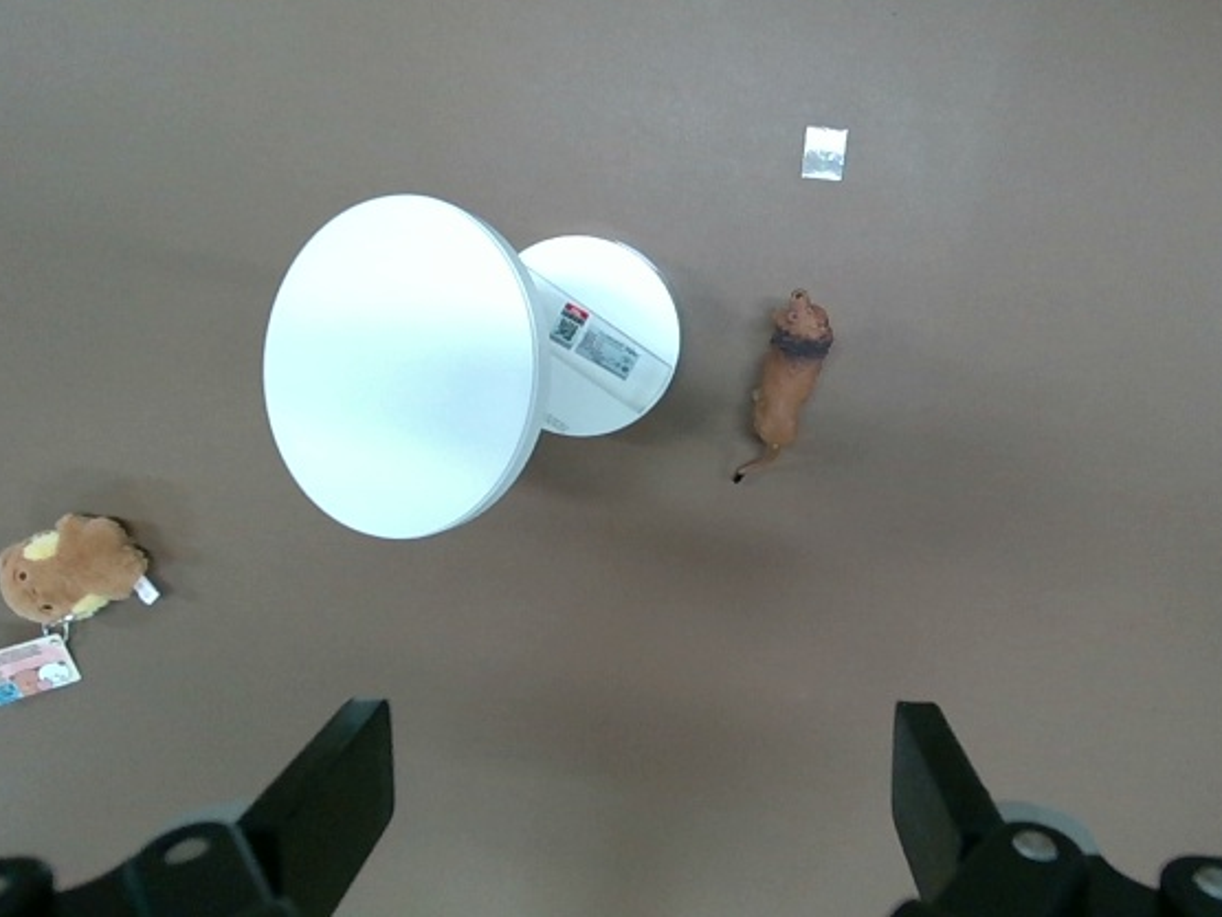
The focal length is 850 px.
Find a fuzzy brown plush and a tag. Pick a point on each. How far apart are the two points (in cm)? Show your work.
Fuzzy brown plush: pixel (80, 566), depth ≈ 53.4 cm
Tag: pixel (25, 669), depth ≈ 57.3 cm
Difference in the image plane ≈ 10.2 cm
Depth difference = 57.3 - 53.4 = 3.9 cm
Distance = sqrt(difference in the image plane^2 + depth difference^2) = sqrt(10.2^2 + 3.9^2) = 10.9 cm
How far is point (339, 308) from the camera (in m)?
0.290
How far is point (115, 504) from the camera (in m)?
0.552
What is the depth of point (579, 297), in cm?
48.9
